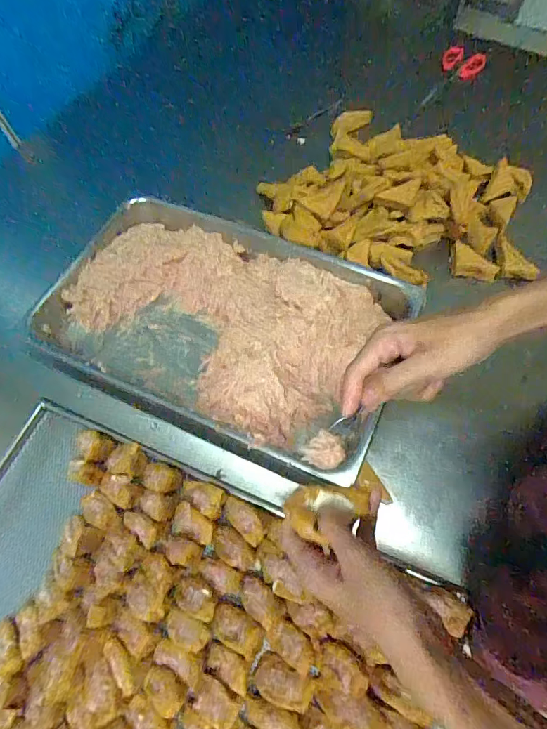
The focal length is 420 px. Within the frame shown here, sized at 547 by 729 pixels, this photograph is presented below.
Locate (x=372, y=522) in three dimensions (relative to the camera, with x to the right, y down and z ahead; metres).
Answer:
(0.087, 0.139, 0.365)

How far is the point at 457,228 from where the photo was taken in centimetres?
71.6

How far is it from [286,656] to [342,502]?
22.0cm

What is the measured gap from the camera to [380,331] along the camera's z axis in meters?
0.377

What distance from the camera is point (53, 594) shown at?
48.7cm

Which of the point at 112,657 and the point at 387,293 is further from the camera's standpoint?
the point at 387,293

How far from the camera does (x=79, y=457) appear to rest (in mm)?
564

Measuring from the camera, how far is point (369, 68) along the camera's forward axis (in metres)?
0.800

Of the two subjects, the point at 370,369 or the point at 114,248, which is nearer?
the point at 370,369

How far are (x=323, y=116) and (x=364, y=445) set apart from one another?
74.1 cm

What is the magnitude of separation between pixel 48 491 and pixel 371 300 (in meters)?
0.561

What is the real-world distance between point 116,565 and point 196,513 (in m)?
0.111

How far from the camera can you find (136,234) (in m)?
0.736

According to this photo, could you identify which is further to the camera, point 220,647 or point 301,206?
point 301,206

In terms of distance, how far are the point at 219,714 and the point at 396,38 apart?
40.38 inches

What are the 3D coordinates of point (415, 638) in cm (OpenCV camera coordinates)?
(9.8, 18.9, 28.7)

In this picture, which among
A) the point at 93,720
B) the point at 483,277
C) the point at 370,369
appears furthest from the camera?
the point at 483,277

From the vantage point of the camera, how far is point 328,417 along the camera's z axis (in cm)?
60.2

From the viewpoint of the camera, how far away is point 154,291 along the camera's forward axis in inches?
27.78

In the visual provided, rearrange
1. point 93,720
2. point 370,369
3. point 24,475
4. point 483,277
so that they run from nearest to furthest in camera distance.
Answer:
point 370,369, point 93,720, point 24,475, point 483,277

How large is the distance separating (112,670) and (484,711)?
15.57 inches

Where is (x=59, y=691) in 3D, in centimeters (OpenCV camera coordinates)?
(-22.7, 34.6, 44.0)

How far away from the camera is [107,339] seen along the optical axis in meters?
0.663
